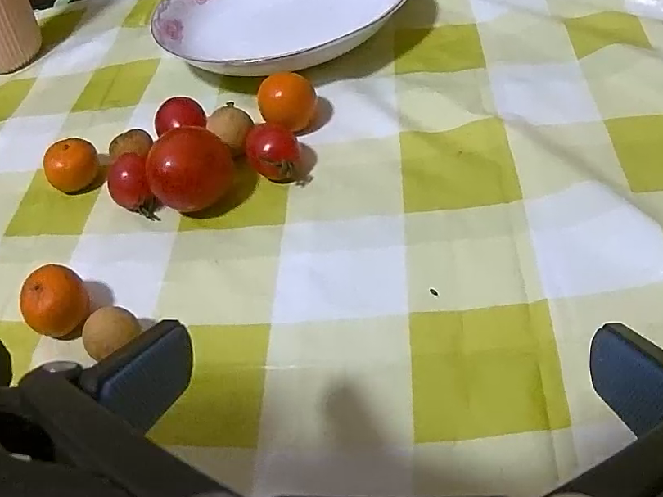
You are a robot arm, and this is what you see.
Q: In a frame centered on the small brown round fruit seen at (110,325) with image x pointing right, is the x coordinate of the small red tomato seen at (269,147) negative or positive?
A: positive
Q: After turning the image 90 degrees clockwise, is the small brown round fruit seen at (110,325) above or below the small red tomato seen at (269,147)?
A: above
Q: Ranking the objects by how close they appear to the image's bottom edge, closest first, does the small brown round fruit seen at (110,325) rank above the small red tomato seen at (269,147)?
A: yes
